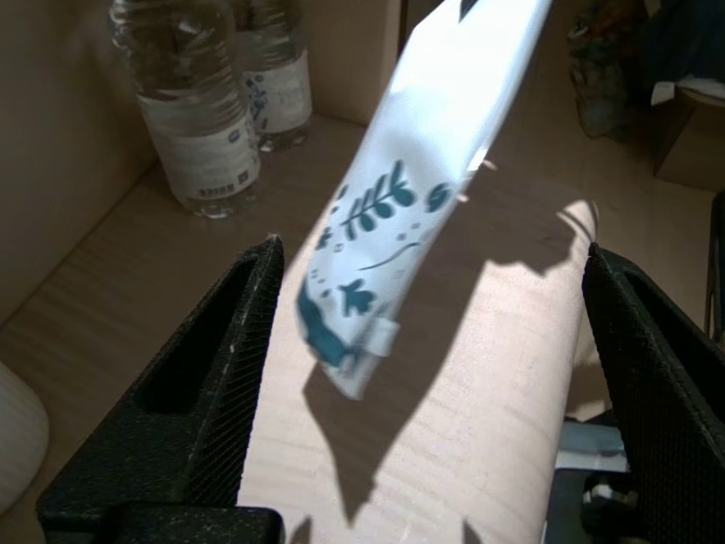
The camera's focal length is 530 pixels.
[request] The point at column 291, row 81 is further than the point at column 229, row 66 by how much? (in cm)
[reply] 7.6 centimetres, approximately.
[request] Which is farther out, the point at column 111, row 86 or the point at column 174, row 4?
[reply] It's the point at column 111, row 86.
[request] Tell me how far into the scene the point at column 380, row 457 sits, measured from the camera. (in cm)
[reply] It's about 30.5 centimetres away.
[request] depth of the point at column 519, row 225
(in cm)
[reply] Depth: 41.2 centimetres.
